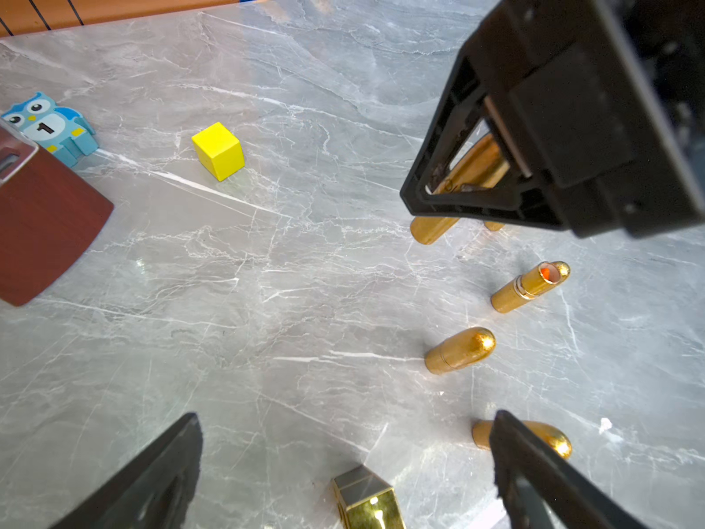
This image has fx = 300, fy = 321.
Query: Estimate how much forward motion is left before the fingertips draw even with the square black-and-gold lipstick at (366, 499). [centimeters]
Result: 1.3cm
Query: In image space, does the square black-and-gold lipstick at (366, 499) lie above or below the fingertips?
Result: below
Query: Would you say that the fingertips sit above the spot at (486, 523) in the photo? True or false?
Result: true
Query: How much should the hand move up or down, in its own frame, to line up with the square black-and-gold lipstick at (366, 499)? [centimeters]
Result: 6.7cm down
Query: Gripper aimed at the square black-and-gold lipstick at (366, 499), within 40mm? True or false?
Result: false
